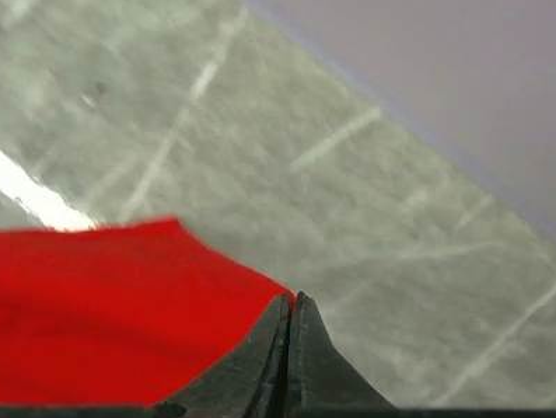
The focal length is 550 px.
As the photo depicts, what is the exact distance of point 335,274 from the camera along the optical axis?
29.3 cm

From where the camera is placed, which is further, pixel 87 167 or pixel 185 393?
pixel 87 167

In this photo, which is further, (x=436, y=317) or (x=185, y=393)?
(x=436, y=317)

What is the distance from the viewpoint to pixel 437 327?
0.962ft

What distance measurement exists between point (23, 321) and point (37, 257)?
32mm

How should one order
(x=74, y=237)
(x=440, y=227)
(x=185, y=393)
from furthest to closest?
(x=440, y=227), (x=74, y=237), (x=185, y=393)

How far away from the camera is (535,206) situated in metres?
0.301

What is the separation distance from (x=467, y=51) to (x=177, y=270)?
170 millimetres

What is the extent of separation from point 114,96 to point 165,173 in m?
0.049

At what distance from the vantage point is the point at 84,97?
295 millimetres

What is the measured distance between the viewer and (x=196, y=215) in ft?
0.952

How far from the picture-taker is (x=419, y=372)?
0.288m

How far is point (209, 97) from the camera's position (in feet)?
0.992

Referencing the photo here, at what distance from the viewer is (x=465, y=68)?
24.9cm

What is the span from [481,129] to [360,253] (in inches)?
3.51

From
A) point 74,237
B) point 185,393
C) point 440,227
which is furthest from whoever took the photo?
point 440,227

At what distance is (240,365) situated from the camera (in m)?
0.096

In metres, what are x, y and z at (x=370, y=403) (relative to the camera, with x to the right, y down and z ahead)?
(0.013, 0.028, 0.078)

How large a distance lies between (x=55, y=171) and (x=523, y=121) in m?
0.230

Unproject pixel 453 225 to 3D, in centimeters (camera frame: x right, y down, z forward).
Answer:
(9.9, 0.9, 30.5)

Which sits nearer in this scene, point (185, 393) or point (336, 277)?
point (185, 393)

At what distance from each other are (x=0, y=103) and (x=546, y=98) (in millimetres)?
261

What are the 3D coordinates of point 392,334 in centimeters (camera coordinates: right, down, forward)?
(6.2, 6.7, 29.0)
